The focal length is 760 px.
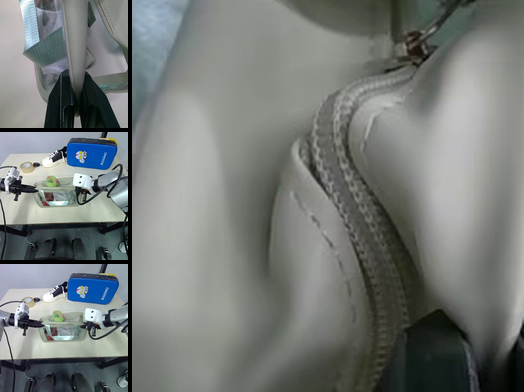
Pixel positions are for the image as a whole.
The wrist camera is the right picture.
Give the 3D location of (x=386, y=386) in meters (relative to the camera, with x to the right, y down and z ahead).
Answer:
(0.006, 0.019, 0.072)

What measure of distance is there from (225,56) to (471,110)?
0.047 m

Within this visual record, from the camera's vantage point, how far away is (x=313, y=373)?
0.336ft

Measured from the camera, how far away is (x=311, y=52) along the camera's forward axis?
0.131 meters

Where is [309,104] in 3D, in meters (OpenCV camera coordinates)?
(-0.003, -0.015, 0.128)

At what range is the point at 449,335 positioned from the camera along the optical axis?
0.268ft

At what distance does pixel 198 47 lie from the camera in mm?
131

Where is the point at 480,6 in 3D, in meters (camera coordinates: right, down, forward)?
(0.024, -0.029, 0.118)

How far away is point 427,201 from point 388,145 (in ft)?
0.040

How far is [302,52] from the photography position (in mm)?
131

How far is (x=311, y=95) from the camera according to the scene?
0.128 metres

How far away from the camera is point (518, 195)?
0.298 ft

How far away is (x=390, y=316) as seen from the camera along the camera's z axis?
0.100m

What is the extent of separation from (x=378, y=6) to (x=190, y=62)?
0.033 meters

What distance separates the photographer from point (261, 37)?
13.1cm
